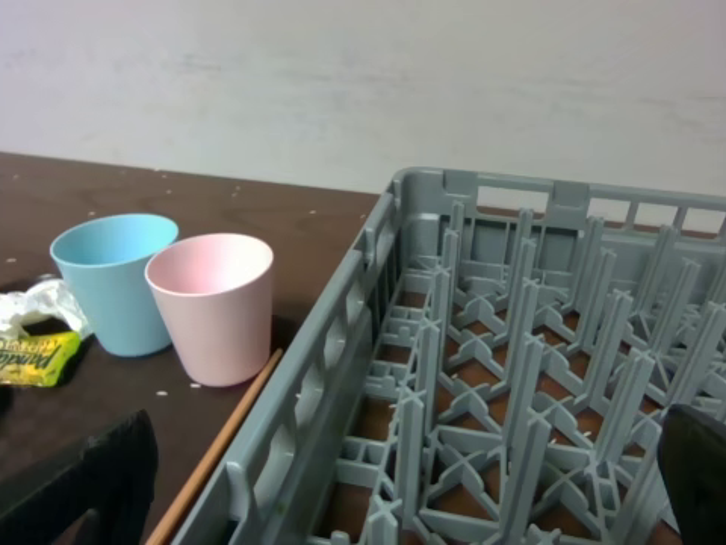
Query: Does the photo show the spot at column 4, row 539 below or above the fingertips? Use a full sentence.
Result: The spot at column 4, row 539 appears below the fingertips in the photo.
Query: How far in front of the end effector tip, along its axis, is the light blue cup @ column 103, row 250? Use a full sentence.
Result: The gripper's remaining advance to be level with the light blue cup @ column 103, row 250 is 24.8 cm.
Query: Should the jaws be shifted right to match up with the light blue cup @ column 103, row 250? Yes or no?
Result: no
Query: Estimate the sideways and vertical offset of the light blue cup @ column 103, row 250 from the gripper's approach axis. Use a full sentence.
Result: The sideways and vertical offset from the gripper's axis to the light blue cup @ column 103, row 250 is 22.0 cm to the left and 6.0 cm down.
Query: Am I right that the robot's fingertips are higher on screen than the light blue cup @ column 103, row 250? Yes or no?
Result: No.
